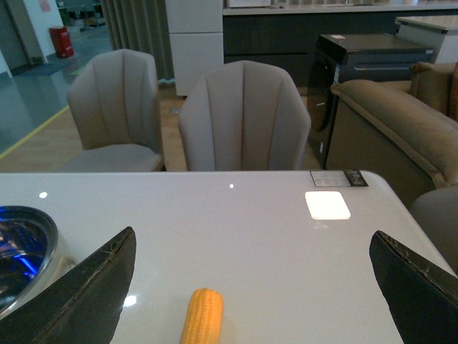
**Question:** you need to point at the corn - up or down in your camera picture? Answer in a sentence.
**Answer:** It's down.

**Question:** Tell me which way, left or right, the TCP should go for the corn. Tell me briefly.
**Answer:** Looks like left.

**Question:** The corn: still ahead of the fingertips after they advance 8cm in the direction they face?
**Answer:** Yes.

